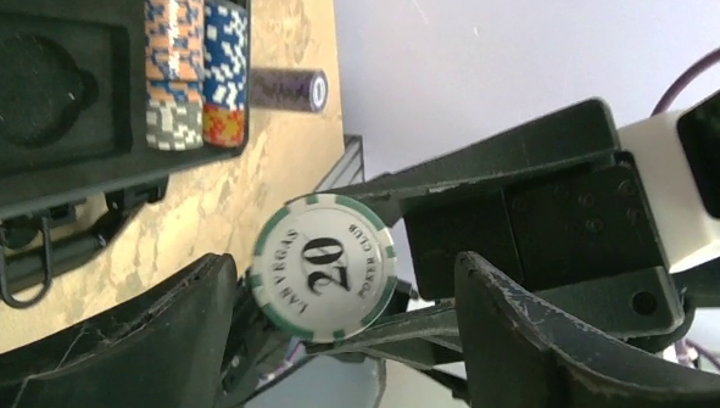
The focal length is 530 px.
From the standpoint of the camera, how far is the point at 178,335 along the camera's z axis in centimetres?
10.4

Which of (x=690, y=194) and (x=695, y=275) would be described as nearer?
(x=690, y=194)

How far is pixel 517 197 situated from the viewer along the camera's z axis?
209mm

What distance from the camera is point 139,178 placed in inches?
11.57

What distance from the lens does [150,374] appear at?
92 mm

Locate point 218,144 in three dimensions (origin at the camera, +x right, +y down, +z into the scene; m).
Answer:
(-0.097, -0.041, 0.361)

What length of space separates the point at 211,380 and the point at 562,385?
0.09 m

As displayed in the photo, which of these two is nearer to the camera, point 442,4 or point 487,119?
point 442,4

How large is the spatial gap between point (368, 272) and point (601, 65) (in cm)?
55.6

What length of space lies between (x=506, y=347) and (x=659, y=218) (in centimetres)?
12.9

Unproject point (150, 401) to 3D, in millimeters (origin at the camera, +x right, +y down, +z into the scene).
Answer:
(-36, 34, 92)

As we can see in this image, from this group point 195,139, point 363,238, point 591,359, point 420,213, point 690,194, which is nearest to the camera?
point 591,359

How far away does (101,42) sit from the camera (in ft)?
0.87

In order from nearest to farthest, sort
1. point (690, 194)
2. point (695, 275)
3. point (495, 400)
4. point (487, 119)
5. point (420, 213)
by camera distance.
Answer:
point (495, 400), point (690, 194), point (420, 213), point (695, 275), point (487, 119)

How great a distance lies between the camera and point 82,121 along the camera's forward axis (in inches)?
10.64

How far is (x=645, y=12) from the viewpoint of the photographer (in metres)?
0.55

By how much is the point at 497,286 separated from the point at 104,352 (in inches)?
2.95

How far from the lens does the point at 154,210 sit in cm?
38.7

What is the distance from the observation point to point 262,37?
49.1 cm

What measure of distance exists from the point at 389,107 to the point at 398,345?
1.826 feet

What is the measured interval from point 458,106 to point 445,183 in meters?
0.52

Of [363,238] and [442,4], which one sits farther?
[442,4]

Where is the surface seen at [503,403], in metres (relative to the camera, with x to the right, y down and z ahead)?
(0.027, 0.037, 0.098)
